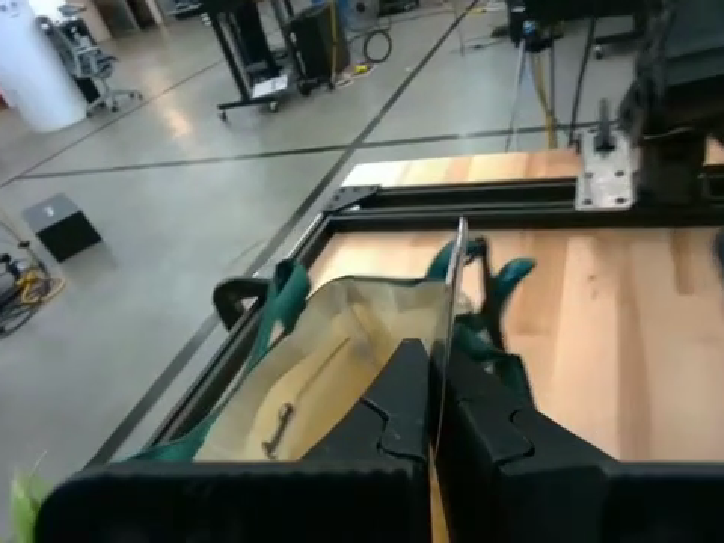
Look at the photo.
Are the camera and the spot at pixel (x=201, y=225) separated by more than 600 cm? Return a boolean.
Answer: false
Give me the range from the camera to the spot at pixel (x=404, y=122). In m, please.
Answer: 3.043
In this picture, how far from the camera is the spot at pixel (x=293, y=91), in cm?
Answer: 409.2
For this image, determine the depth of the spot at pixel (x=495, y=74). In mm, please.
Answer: 3281
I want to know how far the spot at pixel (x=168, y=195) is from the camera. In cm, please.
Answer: 313.9
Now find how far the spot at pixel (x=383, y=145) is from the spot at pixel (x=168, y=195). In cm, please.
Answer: 140.4
